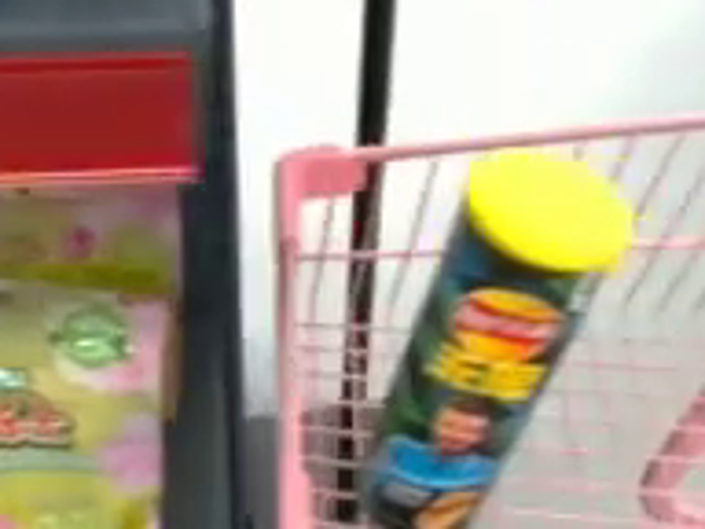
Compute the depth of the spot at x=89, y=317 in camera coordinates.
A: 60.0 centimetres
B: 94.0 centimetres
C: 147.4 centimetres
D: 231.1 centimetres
A
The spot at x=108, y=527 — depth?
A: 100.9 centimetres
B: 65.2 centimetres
B
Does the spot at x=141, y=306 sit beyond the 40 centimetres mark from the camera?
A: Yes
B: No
A
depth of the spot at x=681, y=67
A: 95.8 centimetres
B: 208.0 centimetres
B
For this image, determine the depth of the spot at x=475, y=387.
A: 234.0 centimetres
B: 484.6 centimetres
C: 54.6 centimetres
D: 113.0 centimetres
C
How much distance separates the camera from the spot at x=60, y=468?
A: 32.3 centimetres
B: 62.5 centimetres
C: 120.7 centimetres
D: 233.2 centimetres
B
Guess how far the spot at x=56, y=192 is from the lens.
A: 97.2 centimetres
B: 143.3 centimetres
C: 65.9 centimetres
C
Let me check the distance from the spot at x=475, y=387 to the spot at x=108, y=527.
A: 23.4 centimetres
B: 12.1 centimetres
A
